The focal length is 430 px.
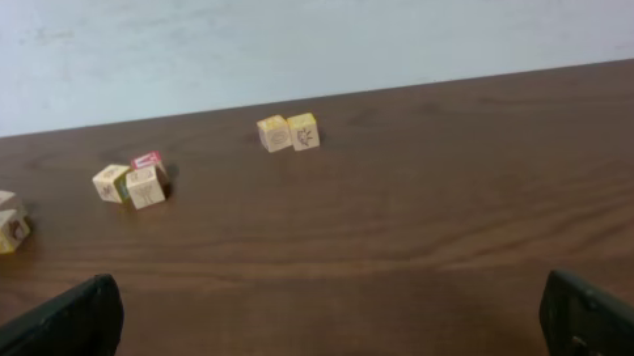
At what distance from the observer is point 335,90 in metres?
0.595

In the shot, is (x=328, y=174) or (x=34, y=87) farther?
(x=34, y=87)

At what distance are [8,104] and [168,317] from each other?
20.78 inches

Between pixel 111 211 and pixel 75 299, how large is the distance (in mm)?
397

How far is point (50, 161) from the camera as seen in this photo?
562 millimetres

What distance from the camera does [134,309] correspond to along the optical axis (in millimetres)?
326

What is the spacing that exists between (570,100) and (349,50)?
10.83 inches

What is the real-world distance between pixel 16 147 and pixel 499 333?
2.212 ft

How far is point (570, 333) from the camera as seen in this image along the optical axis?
86mm

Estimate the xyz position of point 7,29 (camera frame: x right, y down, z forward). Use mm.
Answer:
(-425, -204, 573)

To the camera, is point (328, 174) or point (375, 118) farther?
point (375, 118)

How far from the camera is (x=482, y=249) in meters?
0.321

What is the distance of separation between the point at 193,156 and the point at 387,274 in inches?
11.71

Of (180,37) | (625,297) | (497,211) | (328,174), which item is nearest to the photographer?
(625,297)

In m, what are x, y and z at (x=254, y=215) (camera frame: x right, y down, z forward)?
(-0.058, 0.034, 0.399)

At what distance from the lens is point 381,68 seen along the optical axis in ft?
1.876

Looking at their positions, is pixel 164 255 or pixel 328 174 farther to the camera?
pixel 328 174

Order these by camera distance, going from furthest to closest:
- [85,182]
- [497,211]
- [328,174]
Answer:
[85,182], [328,174], [497,211]

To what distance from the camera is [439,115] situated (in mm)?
502

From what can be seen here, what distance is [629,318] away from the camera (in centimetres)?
7.1

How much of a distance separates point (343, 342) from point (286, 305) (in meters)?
0.052

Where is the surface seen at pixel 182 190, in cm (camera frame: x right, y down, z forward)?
(-14.2, 1.3, 45.2)

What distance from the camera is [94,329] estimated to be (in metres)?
0.088
